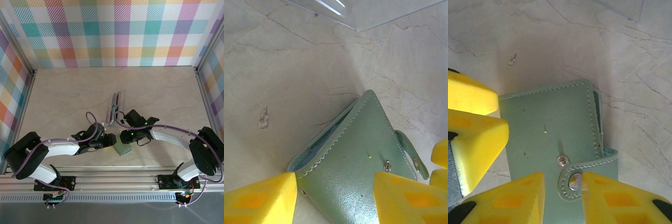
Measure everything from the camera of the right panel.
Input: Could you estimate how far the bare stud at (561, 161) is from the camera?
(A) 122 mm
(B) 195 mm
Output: (A) 122 mm
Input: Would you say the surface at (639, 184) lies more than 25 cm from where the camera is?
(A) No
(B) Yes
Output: (A) No
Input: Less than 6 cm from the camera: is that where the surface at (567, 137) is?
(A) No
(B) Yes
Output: (A) No
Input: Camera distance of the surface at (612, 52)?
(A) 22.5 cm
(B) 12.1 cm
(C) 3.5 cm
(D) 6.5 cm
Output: (B) 12.1 cm
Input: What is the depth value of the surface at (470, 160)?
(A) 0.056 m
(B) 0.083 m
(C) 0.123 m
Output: (B) 0.083 m
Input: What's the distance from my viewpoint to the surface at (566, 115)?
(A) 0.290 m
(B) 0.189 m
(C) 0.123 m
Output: (C) 0.123 m
